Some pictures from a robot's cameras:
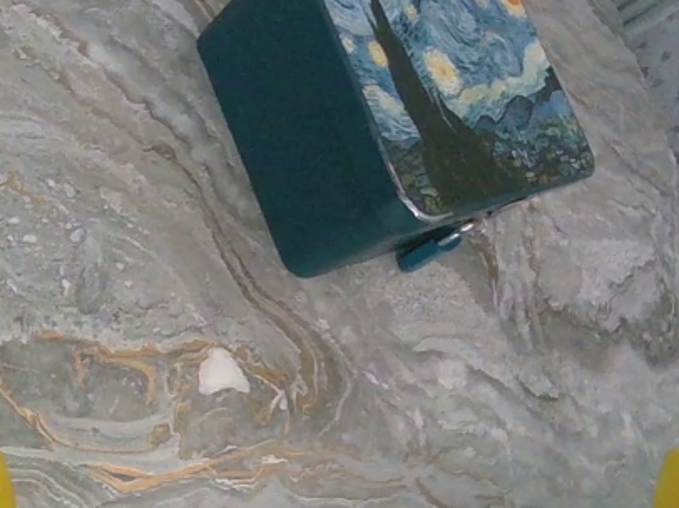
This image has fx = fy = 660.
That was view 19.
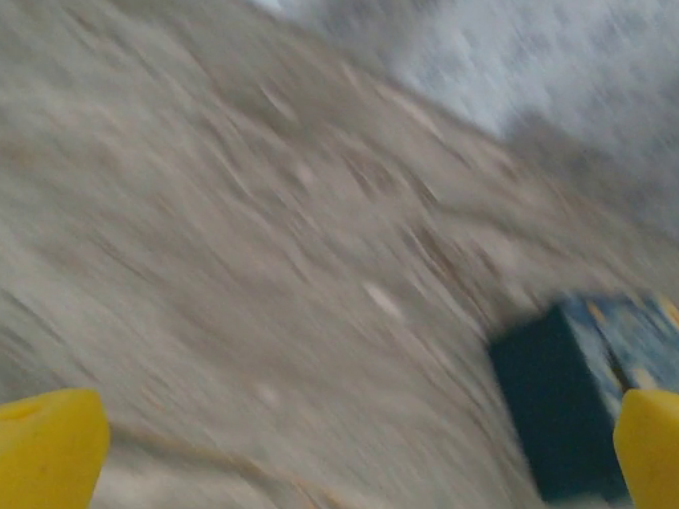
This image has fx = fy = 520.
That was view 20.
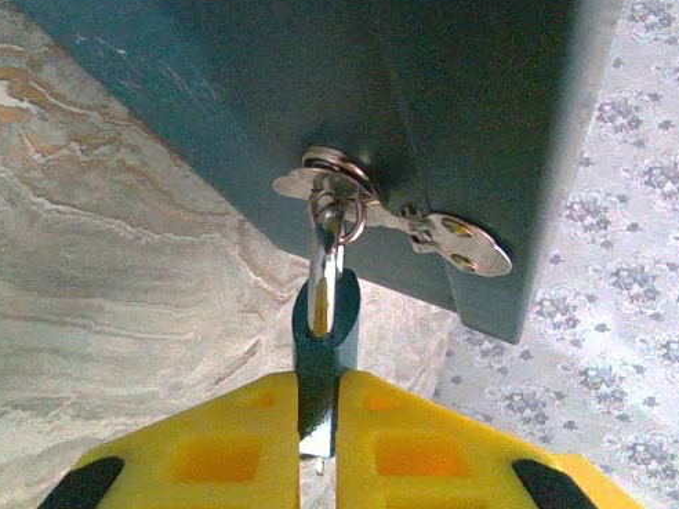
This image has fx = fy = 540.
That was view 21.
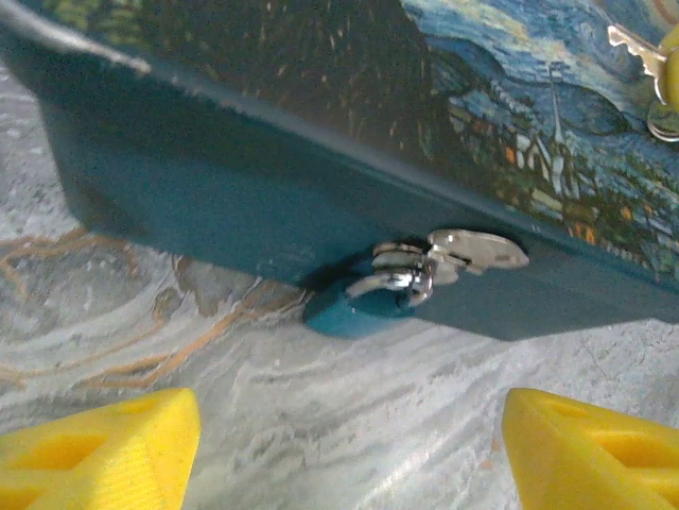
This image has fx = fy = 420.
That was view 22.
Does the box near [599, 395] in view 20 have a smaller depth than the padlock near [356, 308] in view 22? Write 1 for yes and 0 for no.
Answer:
0
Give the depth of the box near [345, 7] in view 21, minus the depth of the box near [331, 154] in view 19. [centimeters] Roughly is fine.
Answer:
-20 centimeters
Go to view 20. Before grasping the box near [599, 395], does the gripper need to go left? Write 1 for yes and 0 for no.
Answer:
0
